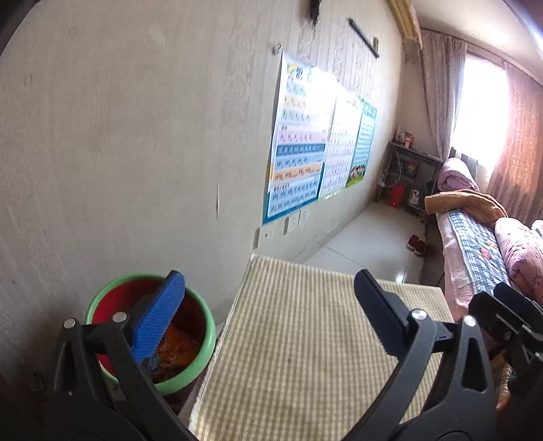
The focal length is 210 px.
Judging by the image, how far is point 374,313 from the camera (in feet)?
0.272

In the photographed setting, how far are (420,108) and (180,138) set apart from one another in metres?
2.733

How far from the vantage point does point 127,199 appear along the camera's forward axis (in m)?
0.354

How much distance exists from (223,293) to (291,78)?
0.786 m

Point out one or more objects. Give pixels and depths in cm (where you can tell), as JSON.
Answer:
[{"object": "table", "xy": [299, 339], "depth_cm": 31.4}, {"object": "green-rimmed red bucket", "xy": [204, 339]}, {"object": "bed", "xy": [475, 251]}]

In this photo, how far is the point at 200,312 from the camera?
0.329m

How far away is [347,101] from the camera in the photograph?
0.883 m

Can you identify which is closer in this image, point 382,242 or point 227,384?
point 227,384

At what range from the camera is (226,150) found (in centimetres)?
50.5

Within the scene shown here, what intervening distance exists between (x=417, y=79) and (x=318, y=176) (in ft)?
7.625

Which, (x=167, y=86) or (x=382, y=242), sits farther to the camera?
(x=382, y=242)

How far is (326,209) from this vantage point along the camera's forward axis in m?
1.167

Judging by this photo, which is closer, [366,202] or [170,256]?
[170,256]

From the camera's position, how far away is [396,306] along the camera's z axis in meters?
0.073

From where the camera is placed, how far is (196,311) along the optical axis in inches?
13.46

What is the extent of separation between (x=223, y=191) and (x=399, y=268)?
1281mm

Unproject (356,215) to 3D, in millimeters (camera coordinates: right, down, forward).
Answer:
(782, 20, 1784)

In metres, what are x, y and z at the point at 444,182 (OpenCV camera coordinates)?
(1.710, -0.304, 1.510)
